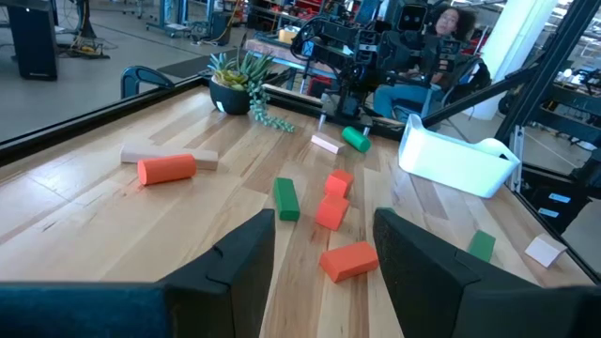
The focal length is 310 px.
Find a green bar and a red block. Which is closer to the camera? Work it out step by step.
Green bar: at (285, 192), depth ≈ 39.3 cm
Red block: at (345, 262), depth ≈ 30.6 cm
Comparison: 30.6 < 39.3
Closer: red block
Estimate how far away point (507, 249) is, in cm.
42.8
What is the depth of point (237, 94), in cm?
59.5
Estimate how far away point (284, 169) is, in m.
0.479
